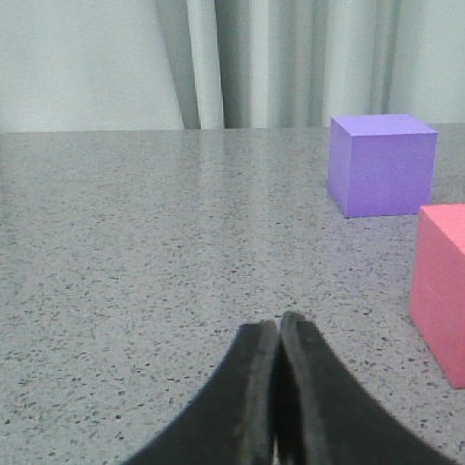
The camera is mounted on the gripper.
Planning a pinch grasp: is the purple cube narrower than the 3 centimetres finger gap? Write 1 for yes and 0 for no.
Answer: 0
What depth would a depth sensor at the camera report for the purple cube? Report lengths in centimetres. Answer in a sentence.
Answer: Looking through the camera, the purple cube is about 39.6 centimetres away.
